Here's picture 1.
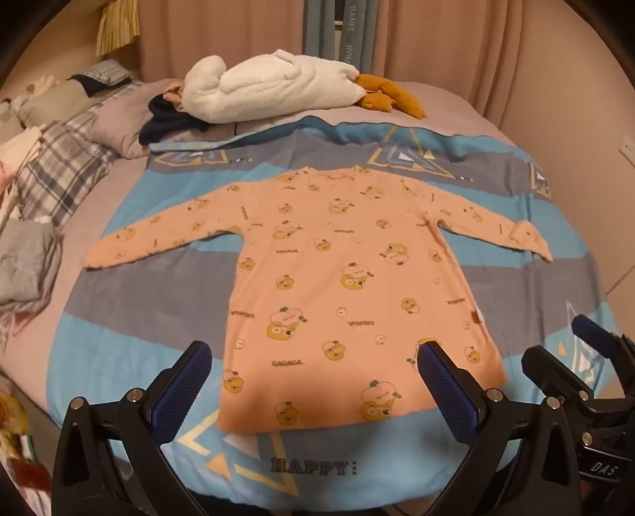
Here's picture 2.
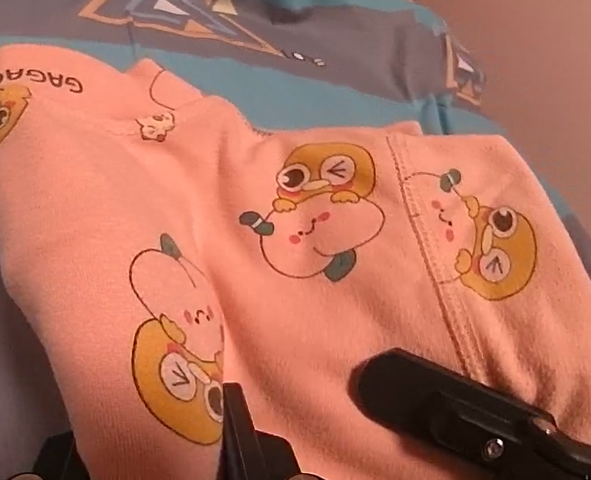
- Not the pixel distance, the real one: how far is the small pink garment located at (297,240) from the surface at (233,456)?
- 3 inches
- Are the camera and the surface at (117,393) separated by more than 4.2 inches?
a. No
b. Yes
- a.
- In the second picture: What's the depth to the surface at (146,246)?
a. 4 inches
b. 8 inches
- a.
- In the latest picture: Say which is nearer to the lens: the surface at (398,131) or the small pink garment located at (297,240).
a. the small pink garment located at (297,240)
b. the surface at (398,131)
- a.
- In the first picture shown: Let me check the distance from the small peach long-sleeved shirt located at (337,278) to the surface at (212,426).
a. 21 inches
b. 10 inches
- b.
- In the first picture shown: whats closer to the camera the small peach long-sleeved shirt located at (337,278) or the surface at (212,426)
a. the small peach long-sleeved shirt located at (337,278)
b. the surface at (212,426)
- b.
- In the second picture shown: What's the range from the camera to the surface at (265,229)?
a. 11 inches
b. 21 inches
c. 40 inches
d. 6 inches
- d.
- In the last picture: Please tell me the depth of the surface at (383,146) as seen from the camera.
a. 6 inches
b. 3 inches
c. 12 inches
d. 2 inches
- a.
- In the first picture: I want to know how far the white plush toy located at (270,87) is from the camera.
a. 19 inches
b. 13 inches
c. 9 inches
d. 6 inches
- a.
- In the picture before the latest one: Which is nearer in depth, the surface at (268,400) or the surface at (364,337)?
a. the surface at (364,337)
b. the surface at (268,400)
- b.
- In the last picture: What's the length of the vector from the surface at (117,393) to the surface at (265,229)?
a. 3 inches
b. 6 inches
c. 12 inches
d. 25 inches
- a.
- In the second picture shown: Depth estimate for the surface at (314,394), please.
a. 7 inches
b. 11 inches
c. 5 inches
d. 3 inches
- c.
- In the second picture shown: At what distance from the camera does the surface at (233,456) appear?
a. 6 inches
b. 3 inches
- b.
